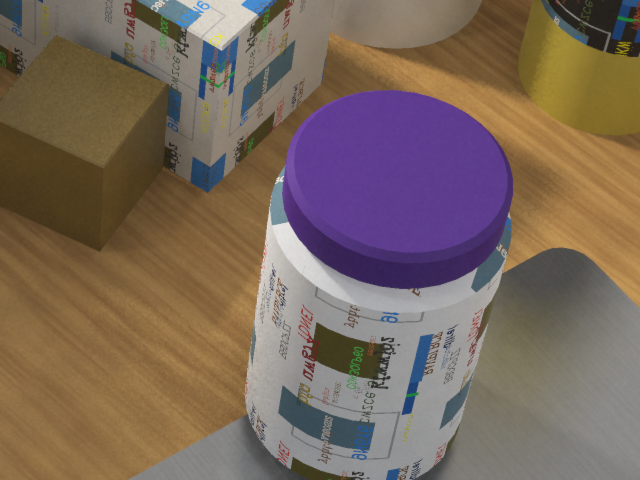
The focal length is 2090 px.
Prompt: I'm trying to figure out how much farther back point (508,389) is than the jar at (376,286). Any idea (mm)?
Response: Roughly 106 mm.

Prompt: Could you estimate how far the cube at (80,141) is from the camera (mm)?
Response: About 660 mm from the camera.

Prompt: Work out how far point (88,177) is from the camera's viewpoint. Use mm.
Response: The camera is 662 mm from point (88,177).

